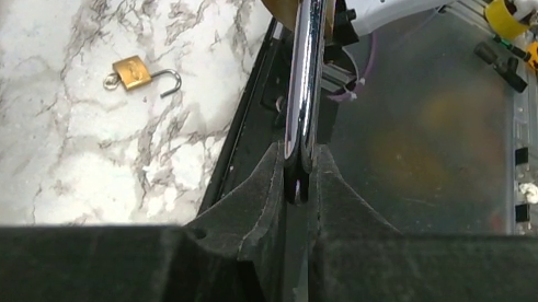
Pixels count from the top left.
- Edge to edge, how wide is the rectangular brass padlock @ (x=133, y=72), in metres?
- About 0.031 metres across.
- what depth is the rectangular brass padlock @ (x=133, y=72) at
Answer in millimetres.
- Roughly 503 millimetres from the viewpoint.
